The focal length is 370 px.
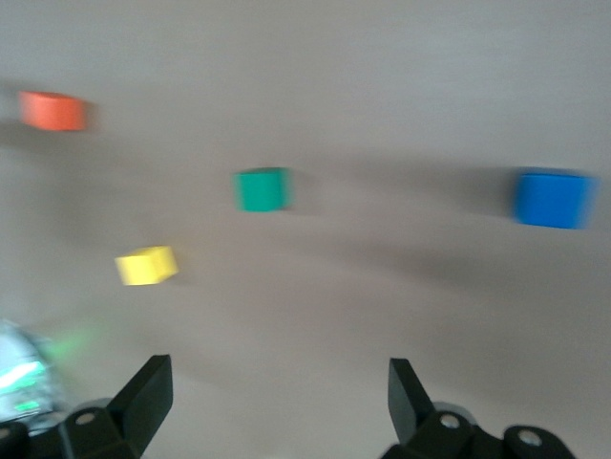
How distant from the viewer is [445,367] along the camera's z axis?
48.3 cm

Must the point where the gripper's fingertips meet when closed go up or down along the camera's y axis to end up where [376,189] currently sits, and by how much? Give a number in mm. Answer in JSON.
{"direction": "up", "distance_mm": 110}

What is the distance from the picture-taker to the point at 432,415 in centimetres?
10.6

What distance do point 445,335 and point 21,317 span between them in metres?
0.973

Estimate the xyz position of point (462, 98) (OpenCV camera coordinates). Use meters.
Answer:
(0.162, -0.138, 0.384)

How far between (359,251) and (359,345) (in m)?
0.144

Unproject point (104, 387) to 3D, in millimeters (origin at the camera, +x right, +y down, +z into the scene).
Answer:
(-465, 358, 836)

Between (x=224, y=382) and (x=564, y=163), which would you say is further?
(x=224, y=382)

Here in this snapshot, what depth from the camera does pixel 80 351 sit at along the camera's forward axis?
32.62 inches

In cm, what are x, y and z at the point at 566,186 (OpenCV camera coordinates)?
(23.4, -4.0, 33.0)

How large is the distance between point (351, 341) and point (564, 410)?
0.876 feet

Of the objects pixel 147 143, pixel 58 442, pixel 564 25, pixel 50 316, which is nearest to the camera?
pixel 58 442

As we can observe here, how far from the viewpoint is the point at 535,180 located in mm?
343

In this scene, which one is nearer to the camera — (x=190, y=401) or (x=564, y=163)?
(x=564, y=163)

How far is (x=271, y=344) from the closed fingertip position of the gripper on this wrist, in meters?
0.448

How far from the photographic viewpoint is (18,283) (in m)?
0.848

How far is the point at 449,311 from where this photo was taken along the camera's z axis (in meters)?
0.459

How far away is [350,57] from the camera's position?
1.365 feet

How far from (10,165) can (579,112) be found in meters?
0.929

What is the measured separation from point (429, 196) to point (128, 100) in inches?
18.26

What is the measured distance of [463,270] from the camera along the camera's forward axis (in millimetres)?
437

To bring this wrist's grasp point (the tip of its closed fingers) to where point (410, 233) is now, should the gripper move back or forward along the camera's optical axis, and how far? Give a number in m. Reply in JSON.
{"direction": "forward", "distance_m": 0.285}

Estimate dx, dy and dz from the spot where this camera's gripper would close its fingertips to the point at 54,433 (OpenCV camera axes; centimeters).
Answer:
(-6.1, -0.2, -6.0)

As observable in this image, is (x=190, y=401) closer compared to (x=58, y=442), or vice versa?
(x=58, y=442)

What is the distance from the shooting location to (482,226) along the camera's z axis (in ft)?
1.357

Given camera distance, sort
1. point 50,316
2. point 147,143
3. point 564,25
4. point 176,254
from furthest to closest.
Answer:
1. point 50,316
2. point 176,254
3. point 147,143
4. point 564,25

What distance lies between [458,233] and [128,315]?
62.2 centimetres
